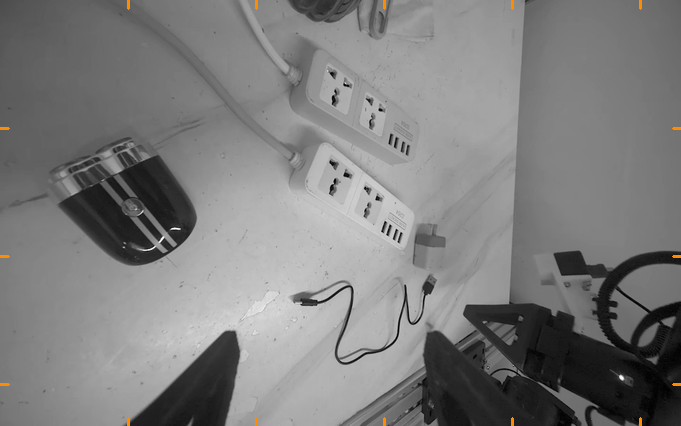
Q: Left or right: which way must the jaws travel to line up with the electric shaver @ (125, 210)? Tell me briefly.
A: The electric shaver @ (125, 210) is positioned to the gripper's left.
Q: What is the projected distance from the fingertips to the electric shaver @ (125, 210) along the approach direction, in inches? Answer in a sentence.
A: The along-axis distance from the fingertips to the electric shaver @ (125, 210) works out to 2.6 inches.
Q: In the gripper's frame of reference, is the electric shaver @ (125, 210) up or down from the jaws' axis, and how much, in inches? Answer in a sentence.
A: Measured in the wrist cam image, the electric shaver @ (125, 210)'s vertical distance from the end effector's aim line is 0.9 inches up.
